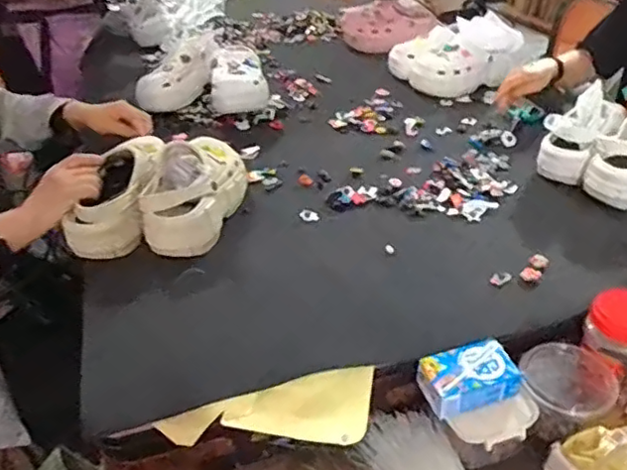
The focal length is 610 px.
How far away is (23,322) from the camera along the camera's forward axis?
40.33 inches

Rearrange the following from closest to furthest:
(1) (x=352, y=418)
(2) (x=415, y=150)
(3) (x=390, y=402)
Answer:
(1) (x=352, y=418)
(3) (x=390, y=402)
(2) (x=415, y=150)

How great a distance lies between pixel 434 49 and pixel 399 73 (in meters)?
0.102

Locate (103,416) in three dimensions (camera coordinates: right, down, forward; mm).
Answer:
(-266, 231, 791)

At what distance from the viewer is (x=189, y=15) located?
6.164 ft

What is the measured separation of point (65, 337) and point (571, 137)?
0.915m

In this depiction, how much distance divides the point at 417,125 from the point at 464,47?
28.0 cm

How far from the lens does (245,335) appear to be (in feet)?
2.782

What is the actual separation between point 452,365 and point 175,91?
898 mm

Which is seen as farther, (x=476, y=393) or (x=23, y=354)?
(x=23, y=354)

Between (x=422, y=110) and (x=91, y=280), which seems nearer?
(x=91, y=280)

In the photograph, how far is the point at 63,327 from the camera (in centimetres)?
104.3

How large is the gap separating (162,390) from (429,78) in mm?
898

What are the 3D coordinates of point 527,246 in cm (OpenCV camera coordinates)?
(32.4, 1.7, 91.3)

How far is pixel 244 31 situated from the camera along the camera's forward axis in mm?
1797

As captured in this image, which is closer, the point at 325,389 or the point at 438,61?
the point at 325,389

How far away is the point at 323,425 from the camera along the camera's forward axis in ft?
2.225

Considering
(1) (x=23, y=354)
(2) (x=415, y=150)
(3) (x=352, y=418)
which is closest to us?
(3) (x=352, y=418)

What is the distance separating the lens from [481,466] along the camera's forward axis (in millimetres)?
721

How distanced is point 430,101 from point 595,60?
15.58 inches

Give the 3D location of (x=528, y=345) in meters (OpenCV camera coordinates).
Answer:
(0.271, 0.140, 0.761)

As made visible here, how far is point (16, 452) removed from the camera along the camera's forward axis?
1331 mm

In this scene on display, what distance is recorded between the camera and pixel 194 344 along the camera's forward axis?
838 millimetres
